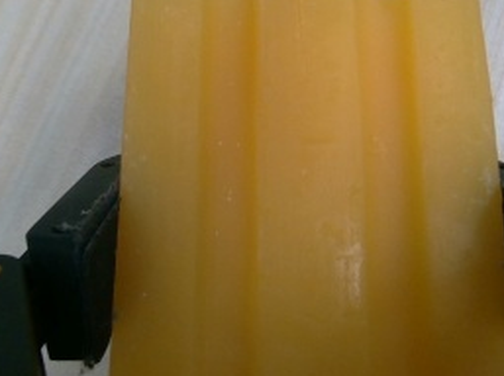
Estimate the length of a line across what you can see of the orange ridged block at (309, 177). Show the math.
Actual size ≈ 6.7 cm
Endpoints: (122, 177), (499, 177)
Size in the image = 499 - 122 = 377 px
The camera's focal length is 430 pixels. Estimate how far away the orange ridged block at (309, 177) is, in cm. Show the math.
Depth = focal length × actual size / size in the image = 430 × 6.7 / 377 = 7.6 cm
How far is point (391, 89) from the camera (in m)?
0.077
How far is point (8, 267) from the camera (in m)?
0.065
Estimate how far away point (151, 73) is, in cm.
7.9
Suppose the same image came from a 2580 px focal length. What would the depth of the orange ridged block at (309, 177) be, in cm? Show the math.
Depth = focal length × actual size / size in the image = 2580 × 6.7 / 377 = 45.9 cm
